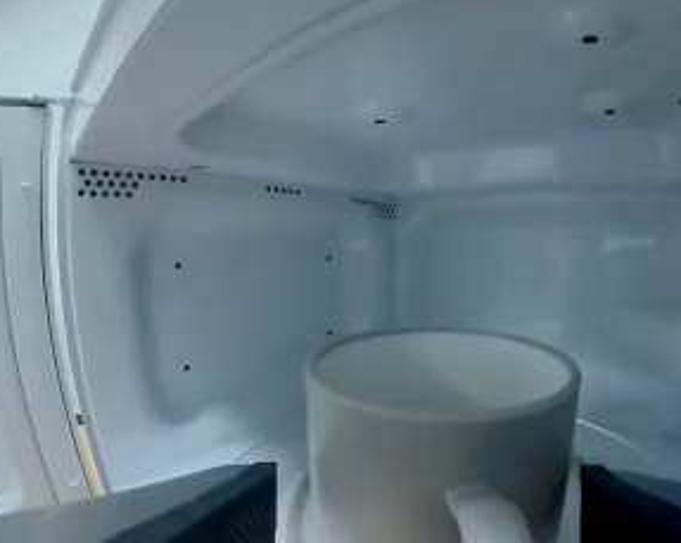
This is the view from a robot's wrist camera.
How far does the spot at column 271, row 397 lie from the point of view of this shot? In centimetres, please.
26.1 centimetres
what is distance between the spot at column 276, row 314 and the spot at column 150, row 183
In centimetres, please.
12.6 centimetres
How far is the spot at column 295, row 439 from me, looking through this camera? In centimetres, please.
22.8 centimetres
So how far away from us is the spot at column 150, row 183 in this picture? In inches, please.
7.6 inches
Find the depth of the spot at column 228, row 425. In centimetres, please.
23.1 centimetres
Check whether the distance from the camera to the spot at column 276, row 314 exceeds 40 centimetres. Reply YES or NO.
NO
